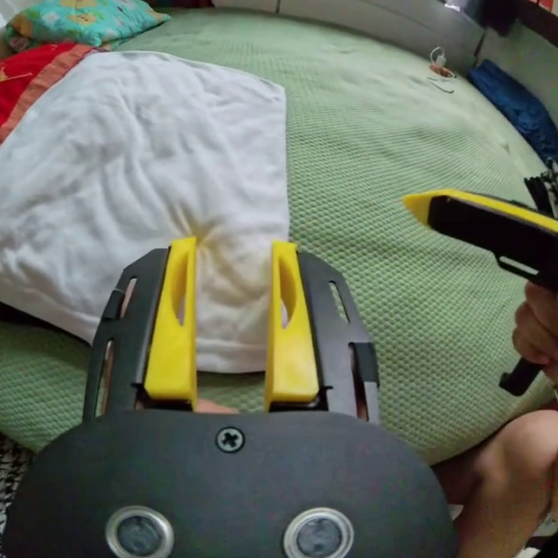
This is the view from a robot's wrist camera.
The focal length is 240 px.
<question>Does the spot at (x=145, y=225) lie beyond 300 millimetres of the camera?</question>
<answer>No</answer>
<question>camera to the spot at (x=257, y=204) distance pls</question>
<answer>252 millimetres, roughly.</answer>
<question>Need to know if the spot at (x=75, y=122) is further from the camera than the spot at (x=283, y=39).</question>
<answer>No</answer>
<question>how far away is the spot at (x=50, y=340) from the camera in this shot</question>
<answer>Its depth is about 185 millimetres.</answer>
<question>So how far away from us is the spot at (x=249, y=230) in this picture?</question>
<answer>Approximately 235 millimetres.</answer>
<question>depth from camera for the spot at (x=143, y=128)</question>
<answer>Maybe 210 millimetres.</answer>
